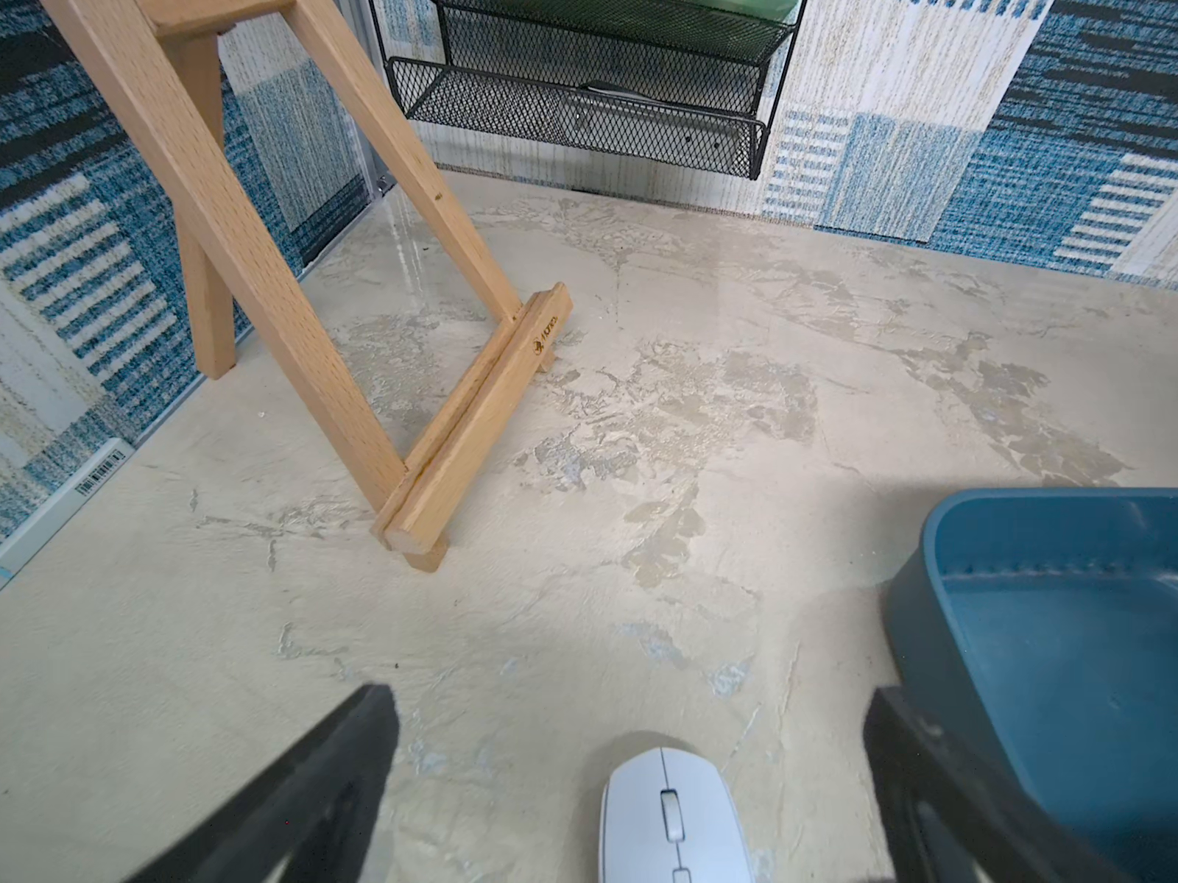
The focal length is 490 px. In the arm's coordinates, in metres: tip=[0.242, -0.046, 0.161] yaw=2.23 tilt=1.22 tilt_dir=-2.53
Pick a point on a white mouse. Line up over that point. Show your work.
White mouse: pixel (668, 817)
Going straight down, the gripper lands at: (599, 810)
Offset right in the picture ≈ 0.026 m
Offset up in the picture ≈ -0.002 m
Picture right, in the arm's axes = (cos(yaw), sin(yaw)) = (cos(2.23), sin(2.23)) = (-0.612, 0.790)
Picture up, in the arm's axes = (-sin(yaw), cos(yaw)) = (-0.790, -0.612)
Move = offset right × picture right + offset up × picture up = 0.026 × (-0.612, 0.790) + (-0.002) × (-0.790, -0.612) = (-0.014, 0.022) m
Goal = tip + move = (0.242, -0.046) + (-0.014, 0.022) = (0.228, -0.024) m
Length of the move = √((-0.014)² + 0.022²) = 0.026 m
Lined up before the move (within 0.02 m)? 0.026 ≥ 0.02, so no
